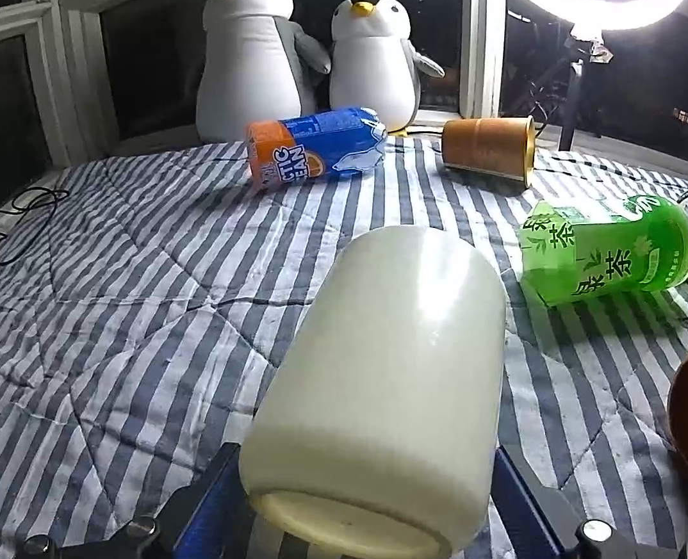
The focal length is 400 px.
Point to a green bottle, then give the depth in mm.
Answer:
(610,259), 187 mm

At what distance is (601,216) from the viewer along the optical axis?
0.192 m

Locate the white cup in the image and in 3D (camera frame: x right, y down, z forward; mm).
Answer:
[385,374], at (10, 22, 90)

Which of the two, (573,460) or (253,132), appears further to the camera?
(253,132)

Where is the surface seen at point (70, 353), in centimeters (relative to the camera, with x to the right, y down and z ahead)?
(-17.4, 3.9, 20.5)

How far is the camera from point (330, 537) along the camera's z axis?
0.092m

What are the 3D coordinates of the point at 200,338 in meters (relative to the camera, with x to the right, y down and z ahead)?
(-0.080, 0.031, 0.208)

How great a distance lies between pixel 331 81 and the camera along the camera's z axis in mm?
510

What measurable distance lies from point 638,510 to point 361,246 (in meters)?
0.155

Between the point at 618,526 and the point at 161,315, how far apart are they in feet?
0.865

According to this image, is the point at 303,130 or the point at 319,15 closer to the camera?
the point at 303,130

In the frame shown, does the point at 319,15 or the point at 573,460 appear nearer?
the point at 573,460

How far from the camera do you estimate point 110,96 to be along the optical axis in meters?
0.634

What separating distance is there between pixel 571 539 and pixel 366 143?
35.2cm

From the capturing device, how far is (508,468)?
90 mm

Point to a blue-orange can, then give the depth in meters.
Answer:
[315, 157], 0.352 meters

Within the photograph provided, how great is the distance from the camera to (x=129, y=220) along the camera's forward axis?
0.359 meters

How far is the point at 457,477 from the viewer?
0.076 meters

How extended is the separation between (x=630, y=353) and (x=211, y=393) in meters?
0.226

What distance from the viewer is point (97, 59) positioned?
575 mm
